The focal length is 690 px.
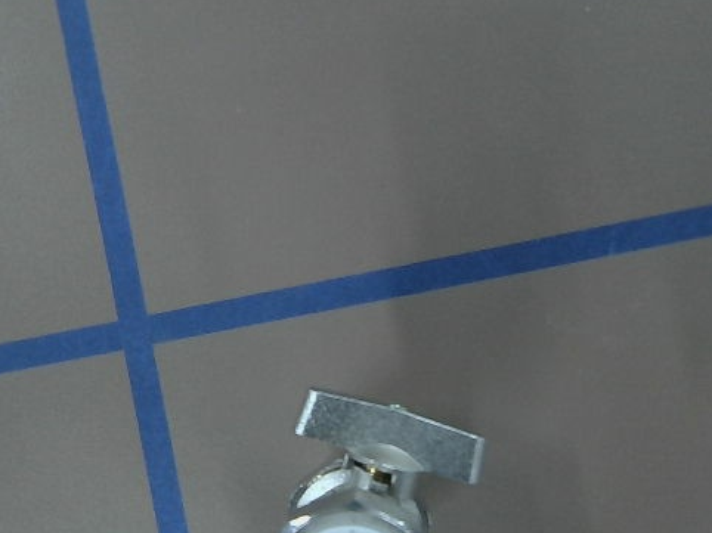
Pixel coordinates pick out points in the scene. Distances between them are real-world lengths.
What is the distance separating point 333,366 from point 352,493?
69mm

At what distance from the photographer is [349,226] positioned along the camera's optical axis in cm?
23.2

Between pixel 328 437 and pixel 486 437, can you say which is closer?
pixel 328 437

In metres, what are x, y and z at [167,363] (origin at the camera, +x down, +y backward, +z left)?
(0.033, -0.233, 0.065)

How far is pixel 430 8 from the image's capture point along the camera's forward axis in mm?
232

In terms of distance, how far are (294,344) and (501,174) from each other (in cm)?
9.0

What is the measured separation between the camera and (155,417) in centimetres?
23.3

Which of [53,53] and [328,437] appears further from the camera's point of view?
[53,53]

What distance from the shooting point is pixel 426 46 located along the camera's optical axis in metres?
0.23

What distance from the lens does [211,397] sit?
0.765 ft

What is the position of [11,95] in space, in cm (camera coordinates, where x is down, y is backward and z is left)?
(-5.9, -23.5, 11.9)

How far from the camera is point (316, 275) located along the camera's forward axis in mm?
232

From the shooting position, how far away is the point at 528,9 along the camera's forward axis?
231mm

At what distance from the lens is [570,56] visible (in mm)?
230

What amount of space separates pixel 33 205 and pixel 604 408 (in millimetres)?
206

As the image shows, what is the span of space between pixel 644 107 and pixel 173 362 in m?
0.18

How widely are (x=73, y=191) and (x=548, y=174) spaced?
16.2 centimetres

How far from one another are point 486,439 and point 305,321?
7.3 centimetres

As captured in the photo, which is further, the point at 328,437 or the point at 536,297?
the point at 536,297

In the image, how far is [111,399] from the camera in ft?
0.77

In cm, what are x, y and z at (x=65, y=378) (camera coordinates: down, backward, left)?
(3.9, -23.4, 10.0)
